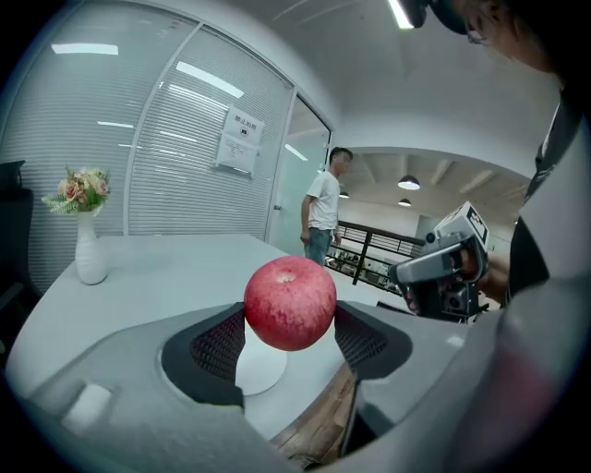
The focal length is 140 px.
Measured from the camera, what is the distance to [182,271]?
1.340ft

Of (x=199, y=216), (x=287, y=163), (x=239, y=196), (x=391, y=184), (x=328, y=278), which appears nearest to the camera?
(x=328, y=278)

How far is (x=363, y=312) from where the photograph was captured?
0.219ft

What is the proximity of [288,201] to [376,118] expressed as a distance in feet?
6.164

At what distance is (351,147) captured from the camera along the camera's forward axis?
1.850 meters

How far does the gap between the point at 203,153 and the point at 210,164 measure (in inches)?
3.54

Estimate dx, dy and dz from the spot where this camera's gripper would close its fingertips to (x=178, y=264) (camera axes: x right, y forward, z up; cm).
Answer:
(-45.4, 33.0, -6.1)

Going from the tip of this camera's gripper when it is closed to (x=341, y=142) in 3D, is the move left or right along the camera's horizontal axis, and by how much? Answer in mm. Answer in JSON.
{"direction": "right", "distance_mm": 738}

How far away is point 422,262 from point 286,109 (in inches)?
66.70

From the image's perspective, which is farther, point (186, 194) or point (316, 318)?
point (186, 194)

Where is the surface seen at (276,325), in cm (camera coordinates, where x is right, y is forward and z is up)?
(-1.1, 7.2, -5.2)

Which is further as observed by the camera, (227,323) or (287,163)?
(287,163)

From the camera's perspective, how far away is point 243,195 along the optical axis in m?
1.098

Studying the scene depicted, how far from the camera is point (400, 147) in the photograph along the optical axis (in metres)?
1.402

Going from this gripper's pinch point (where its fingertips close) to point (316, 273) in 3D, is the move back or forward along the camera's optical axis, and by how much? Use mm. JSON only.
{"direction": "back", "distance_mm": 21}

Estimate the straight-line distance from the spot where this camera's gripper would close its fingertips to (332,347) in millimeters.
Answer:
242

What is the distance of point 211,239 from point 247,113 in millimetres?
1043

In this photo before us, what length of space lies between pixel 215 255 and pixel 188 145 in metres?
0.756

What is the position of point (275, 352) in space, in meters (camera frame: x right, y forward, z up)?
(-0.036, 0.212, -0.217)

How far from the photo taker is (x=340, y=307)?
80 millimetres

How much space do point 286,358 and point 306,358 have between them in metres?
0.041

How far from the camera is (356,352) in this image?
6.1 cm

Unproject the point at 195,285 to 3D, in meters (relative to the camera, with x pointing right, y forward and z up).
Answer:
(-0.304, 0.361, -0.153)

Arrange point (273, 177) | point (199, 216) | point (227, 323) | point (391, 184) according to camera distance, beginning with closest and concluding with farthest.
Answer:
point (227, 323), point (199, 216), point (273, 177), point (391, 184)

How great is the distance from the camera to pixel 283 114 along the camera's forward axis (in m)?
1.145

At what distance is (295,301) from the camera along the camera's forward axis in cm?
7.4

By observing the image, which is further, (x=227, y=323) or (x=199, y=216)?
(x=199, y=216)
